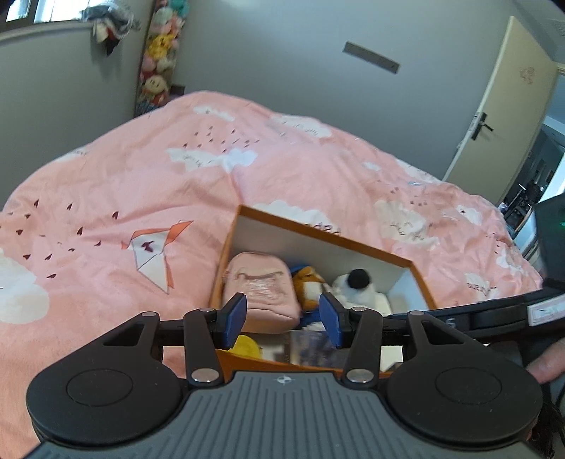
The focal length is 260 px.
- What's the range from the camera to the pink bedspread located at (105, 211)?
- Approximately 34.7 centimetres.
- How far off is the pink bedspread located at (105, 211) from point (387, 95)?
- Approximately 191.5 centimetres.
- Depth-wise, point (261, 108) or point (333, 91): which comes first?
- Point (261, 108).
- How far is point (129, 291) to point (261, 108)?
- Approximately 98.3 centimetres.
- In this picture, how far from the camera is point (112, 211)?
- Approximately 35.2 centimetres.
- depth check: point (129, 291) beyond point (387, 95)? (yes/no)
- No.
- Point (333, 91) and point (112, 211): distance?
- Approximately 175.1 centimetres.
